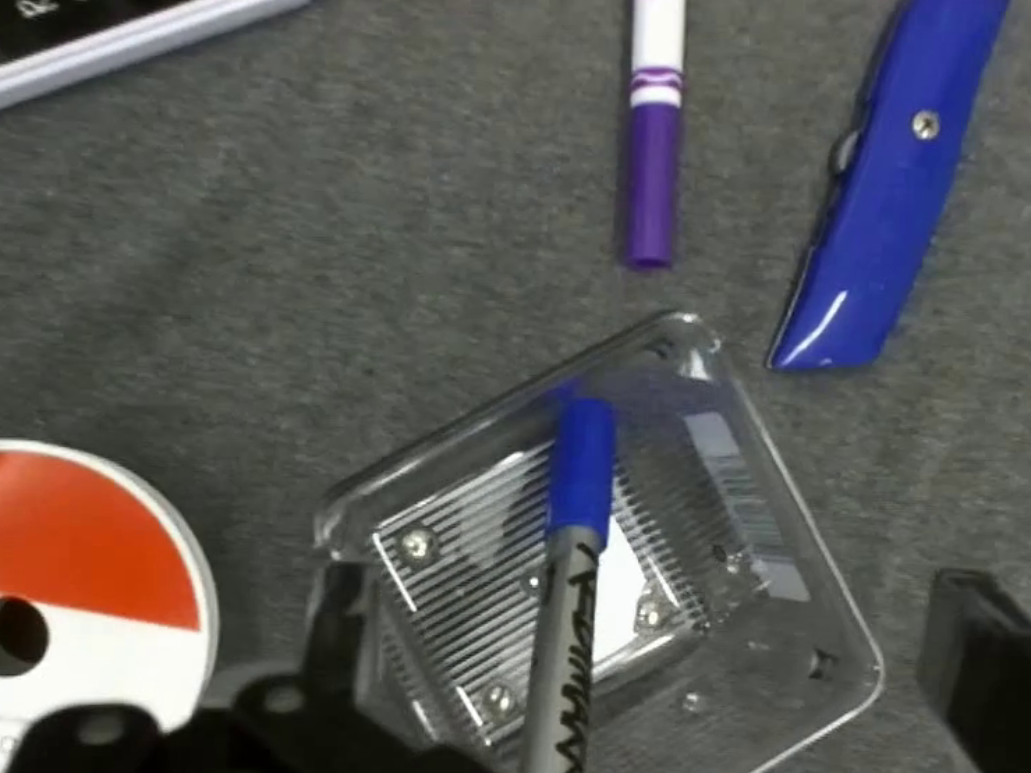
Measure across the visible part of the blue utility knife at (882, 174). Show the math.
Actual size ~ 3.2 cm
Edge pixels: (845, 162), (946, 197)
Apparent size = sqrt((946 - 845)**2 + (197 - 162)**2) = 107 px
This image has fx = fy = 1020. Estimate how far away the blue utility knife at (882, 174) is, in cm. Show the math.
Distance = focal length * actual size / apparent size = 1020 * 3.2 / 107 = 30.5 cm
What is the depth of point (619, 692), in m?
0.296
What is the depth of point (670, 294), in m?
0.299
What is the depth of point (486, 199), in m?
0.294
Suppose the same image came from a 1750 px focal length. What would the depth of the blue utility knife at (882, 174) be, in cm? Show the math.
Distance = focal length * actual size / apparent size = 1750 * 3.2 / 107 = 52.3 cm
